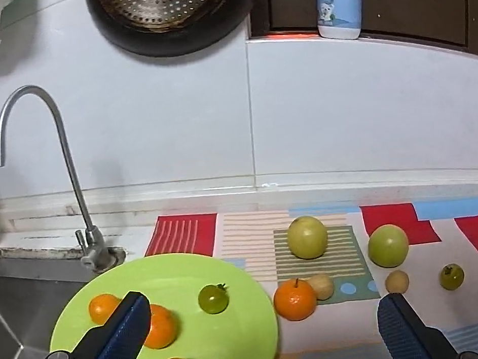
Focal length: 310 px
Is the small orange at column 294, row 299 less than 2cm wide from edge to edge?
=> no
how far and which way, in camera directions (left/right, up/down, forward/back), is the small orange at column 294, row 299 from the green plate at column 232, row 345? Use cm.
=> right: 5.5cm, up: 3.7cm, forward: 2.0cm
